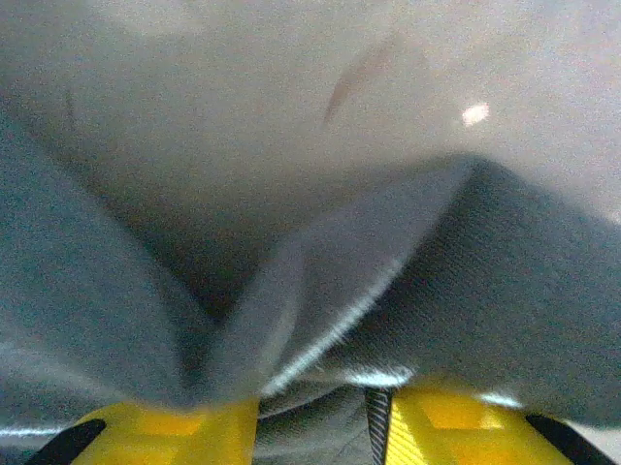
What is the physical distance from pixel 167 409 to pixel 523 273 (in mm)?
70

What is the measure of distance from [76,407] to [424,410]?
0.220 ft

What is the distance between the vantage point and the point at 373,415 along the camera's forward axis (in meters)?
0.09

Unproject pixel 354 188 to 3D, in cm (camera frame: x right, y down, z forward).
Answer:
(0.9, -0.8, 7.1)

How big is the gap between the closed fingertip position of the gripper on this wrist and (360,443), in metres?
0.03

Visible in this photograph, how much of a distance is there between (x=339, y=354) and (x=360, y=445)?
0.178 ft

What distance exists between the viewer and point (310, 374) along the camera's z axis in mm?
67

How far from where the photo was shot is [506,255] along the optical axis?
7.0 cm

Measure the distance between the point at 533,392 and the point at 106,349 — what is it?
0.07 meters

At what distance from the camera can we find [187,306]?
7.7 cm

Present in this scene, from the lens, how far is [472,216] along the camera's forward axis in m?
0.07

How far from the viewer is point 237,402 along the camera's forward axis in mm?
71

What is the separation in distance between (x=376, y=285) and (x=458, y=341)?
17 millimetres

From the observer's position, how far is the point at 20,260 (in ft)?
0.21

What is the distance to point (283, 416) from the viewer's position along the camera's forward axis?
96 millimetres

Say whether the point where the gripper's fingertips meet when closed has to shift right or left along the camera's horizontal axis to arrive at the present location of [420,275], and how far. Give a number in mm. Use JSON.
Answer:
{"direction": "right", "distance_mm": 20}

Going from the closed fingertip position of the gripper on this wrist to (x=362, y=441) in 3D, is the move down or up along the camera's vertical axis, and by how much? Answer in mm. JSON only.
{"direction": "down", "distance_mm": 22}

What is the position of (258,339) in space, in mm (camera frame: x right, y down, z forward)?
(-9, 19, 69)

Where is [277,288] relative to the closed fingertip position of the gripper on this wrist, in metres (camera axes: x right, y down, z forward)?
(-0.007, -0.025, -0.020)

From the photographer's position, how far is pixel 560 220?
0.07m

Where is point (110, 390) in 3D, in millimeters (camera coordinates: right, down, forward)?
(-34, 27, 65)
